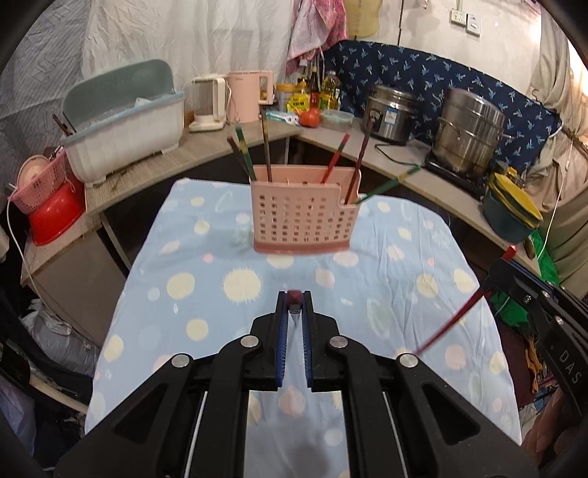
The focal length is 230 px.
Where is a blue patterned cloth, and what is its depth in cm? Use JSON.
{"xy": [360, 63], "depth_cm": 99.7}
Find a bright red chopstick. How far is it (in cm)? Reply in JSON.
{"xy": [335, 158], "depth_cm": 36.7}
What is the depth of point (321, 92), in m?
1.028
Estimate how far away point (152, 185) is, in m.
0.529
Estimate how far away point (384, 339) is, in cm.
30.5
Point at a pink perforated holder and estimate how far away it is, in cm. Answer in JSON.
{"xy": [301, 214], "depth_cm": 36.6}
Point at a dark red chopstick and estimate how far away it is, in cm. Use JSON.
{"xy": [358, 166], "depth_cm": 37.8}
